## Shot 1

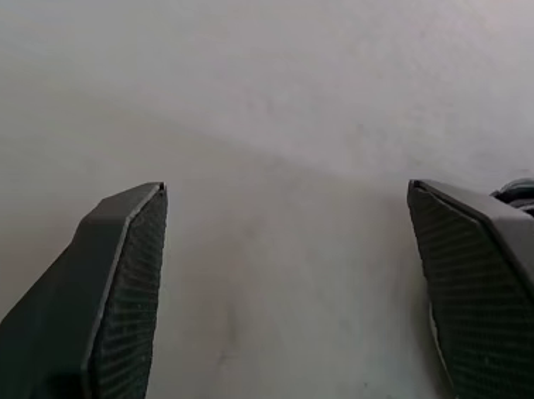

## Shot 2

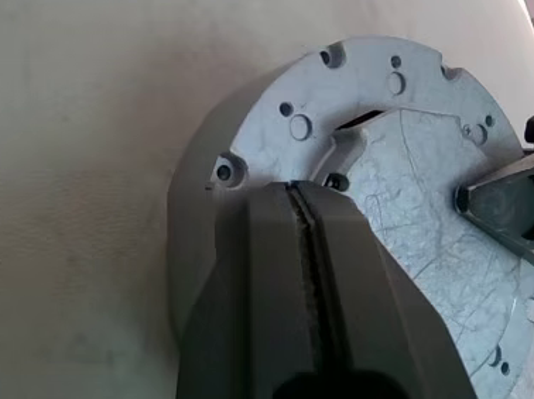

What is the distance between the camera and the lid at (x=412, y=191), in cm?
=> approx. 12.1 cm
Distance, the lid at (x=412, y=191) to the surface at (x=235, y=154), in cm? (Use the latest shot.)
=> approx. 4.0 cm
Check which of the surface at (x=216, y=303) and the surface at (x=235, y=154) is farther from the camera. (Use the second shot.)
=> the surface at (x=235, y=154)
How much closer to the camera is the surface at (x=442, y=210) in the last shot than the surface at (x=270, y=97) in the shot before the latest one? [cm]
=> 2.8 cm
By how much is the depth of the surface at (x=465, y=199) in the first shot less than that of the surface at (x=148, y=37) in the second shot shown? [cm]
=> 4.5 cm
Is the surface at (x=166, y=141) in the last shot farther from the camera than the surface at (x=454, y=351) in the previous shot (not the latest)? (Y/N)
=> Y
